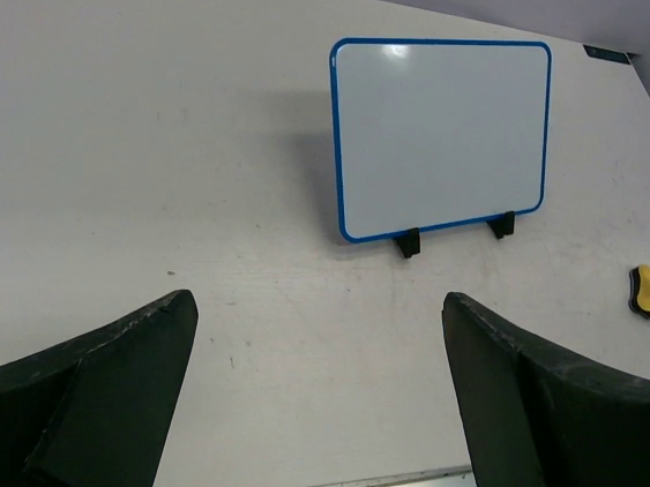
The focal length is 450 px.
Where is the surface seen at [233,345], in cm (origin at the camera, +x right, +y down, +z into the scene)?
(-8.9, 10.0, 44.2)

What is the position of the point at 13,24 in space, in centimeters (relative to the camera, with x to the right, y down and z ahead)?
(-36.7, -25.7, 53.8)

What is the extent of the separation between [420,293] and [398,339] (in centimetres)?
6.5

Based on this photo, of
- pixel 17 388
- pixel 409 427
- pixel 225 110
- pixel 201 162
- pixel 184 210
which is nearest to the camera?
pixel 17 388

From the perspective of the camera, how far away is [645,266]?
24.30 inches

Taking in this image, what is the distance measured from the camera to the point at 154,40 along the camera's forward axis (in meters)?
0.584

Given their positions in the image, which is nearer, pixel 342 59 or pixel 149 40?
pixel 342 59

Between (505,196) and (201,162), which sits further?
(505,196)

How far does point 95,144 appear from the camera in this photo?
0.497m

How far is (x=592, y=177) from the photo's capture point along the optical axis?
701 mm

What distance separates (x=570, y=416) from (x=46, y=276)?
0.465m

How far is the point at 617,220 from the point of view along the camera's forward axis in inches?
26.38

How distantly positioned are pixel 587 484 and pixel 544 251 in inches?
23.48

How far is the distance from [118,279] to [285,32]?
42.8 cm

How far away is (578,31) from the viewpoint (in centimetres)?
85.7

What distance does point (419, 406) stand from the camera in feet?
1.518

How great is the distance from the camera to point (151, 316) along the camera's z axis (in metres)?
0.119

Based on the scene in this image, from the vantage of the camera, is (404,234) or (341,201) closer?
(341,201)

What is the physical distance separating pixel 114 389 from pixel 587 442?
0.297 feet

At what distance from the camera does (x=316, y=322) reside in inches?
18.68

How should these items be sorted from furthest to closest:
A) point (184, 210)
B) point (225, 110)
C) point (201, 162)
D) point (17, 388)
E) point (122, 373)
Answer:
point (225, 110) > point (201, 162) > point (184, 210) > point (122, 373) > point (17, 388)

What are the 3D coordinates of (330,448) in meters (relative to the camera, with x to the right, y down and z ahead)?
(0.006, 0.194, 0.424)

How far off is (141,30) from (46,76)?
0.135 meters
